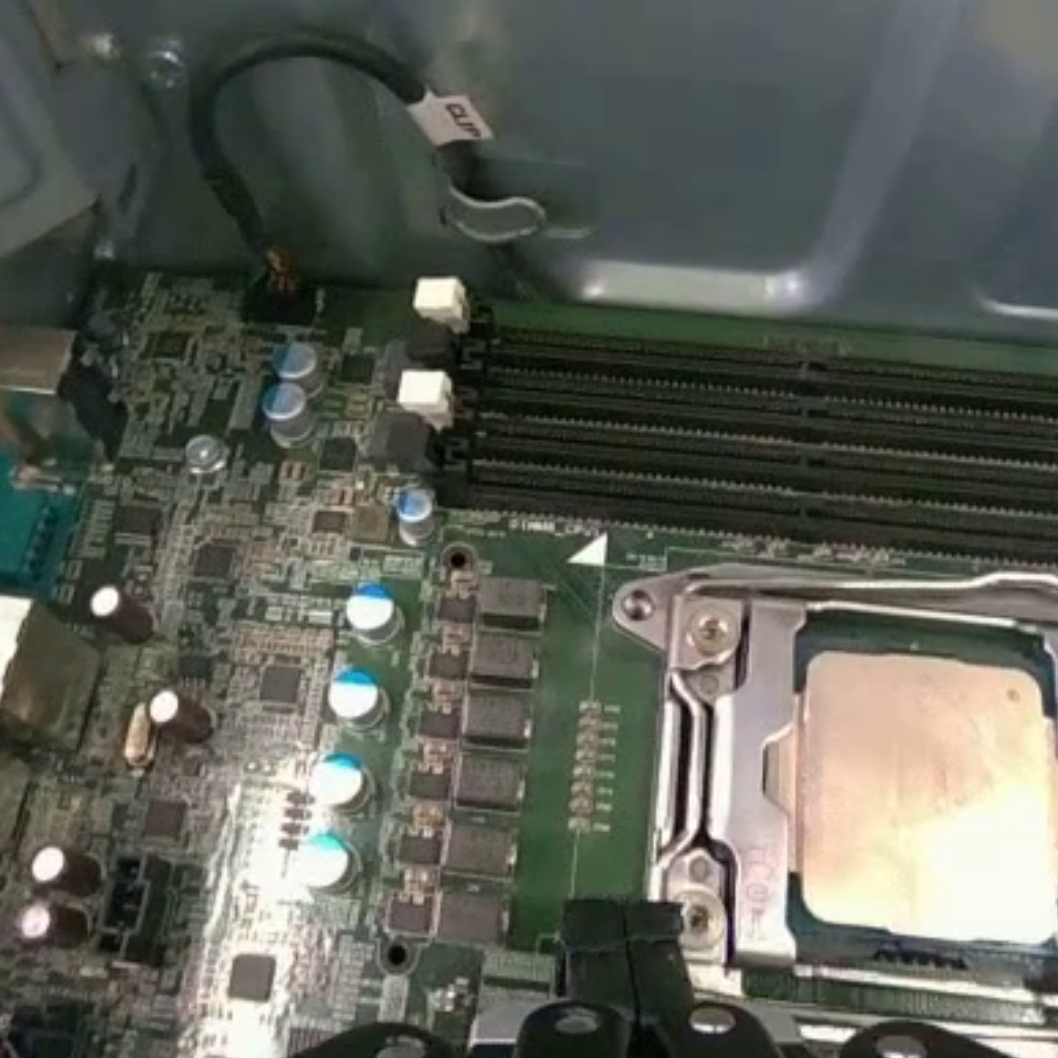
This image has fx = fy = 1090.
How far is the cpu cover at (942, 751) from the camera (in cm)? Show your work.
True span ≈ 6.6 cm
Edges: (934, 990), (948, 581)
Apparent span = √((948 − 934)² + (990 − 581)²) = 409 px
Depth = focal length × true span / apparent span = 1090 × 6.6 / 409 = 17.6 cm
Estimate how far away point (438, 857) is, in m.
0.170
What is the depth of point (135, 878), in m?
0.163
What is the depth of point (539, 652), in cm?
18.5
